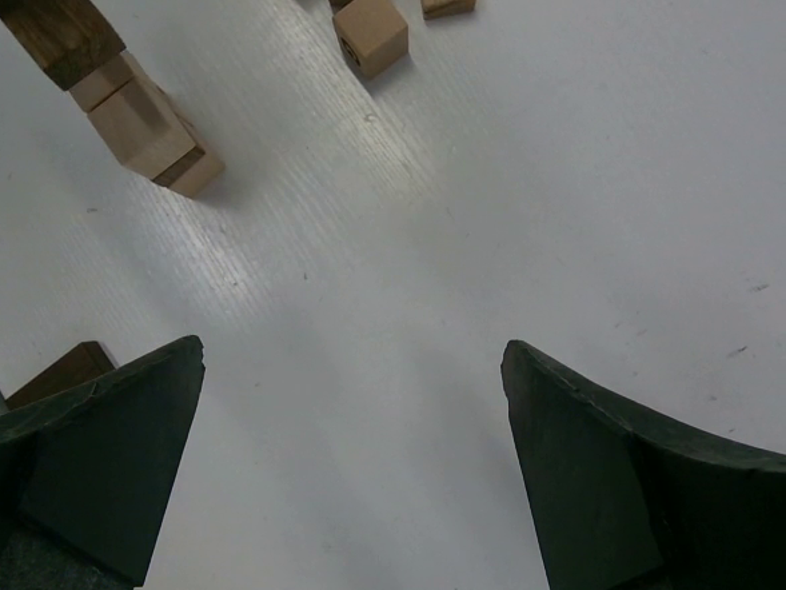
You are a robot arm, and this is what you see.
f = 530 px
(1) What's the distance to the light-tan wood block at pixel (138, 124) from the camera position? (in centimetres)
Solution: Its depth is about 23.8 cm.
(2) lateral offset of the light-tan wood block at pixel (138, 124) from the gripper fingers? (in centimetres)
Solution: 10.1 cm to the left, more or less.
